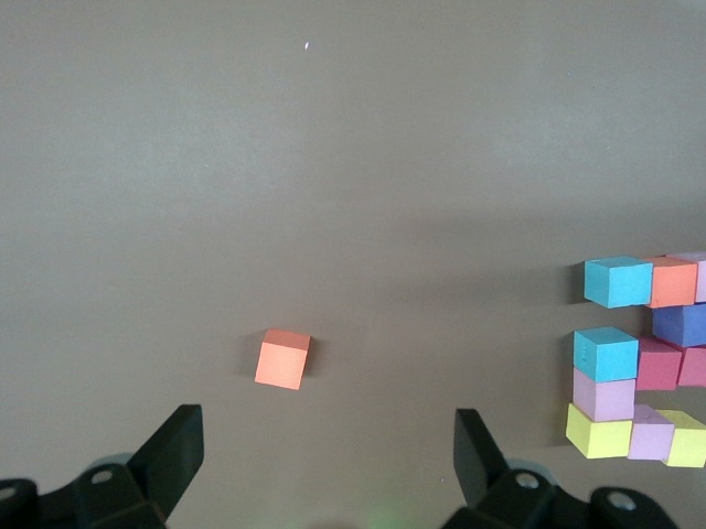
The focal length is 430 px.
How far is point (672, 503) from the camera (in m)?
0.729
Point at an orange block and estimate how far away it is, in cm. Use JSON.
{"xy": [282, 353], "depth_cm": 58.3}
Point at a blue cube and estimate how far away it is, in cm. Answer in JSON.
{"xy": [680, 325], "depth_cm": 60.8}
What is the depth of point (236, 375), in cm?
64.7
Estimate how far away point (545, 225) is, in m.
0.622
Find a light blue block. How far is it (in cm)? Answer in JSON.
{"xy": [603, 349], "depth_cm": 60.3}
